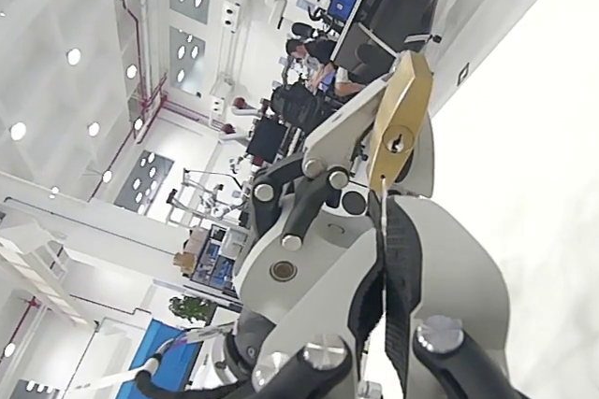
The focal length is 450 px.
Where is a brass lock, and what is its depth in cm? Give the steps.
Position in the image: (402, 119)
Endpoints: (374, 191), (422, 54)
Size in the image = √((422 - 374)² + (191 - 54)²) = 145 px
Actual size ≈ 5.3 cm
Depth = focal length · actual size / size in the image = 450 · 5.3 / 145 = 16.4 cm
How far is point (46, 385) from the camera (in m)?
5.24
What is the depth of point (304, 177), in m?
0.20
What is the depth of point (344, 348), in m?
0.08
